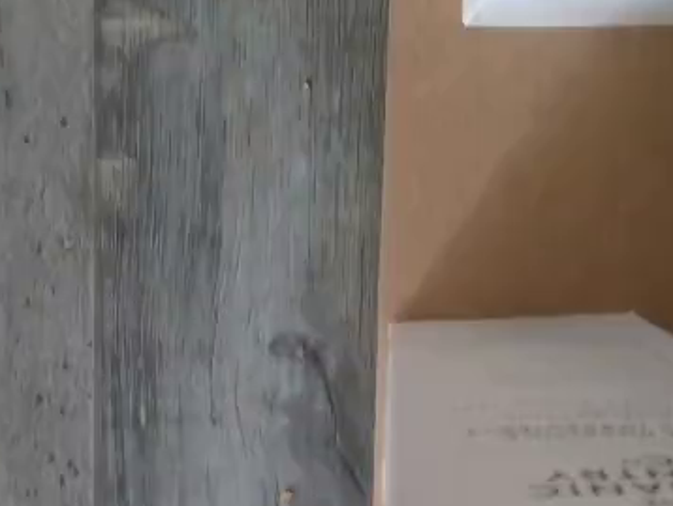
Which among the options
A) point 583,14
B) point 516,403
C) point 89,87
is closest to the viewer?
point 516,403

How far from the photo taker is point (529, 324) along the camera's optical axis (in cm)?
28.4

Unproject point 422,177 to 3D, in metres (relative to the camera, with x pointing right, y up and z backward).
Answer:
(0.023, 0.020, -0.297)

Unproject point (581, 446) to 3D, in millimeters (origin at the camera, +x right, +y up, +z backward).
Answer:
(34, -26, -155)

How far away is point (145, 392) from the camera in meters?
0.375

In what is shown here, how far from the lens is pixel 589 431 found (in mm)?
164

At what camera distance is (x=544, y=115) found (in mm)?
293

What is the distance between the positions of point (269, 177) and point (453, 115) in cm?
9.1

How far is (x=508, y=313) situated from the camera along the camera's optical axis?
29.8 cm

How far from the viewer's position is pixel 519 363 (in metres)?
0.226

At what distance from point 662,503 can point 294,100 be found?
0.255 meters

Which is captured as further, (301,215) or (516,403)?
(301,215)

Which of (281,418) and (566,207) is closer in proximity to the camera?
(566,207)

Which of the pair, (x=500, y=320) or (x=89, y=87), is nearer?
(x=500, y=320)

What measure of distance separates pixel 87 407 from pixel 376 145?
12.7 centimetres

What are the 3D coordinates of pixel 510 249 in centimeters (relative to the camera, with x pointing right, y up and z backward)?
(4.6, 0.1, -29.7)

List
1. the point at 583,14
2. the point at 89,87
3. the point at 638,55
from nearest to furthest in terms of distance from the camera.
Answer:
the point at 583,14, the point at 638,55, the point at 89,87

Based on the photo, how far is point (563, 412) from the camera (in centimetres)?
17.7

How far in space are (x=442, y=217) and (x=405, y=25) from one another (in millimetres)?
51

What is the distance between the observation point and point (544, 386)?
0.654 feet

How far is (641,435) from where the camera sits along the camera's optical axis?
16.0 centimetres

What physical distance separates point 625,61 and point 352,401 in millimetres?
148

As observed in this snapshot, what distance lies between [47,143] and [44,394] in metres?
0.081
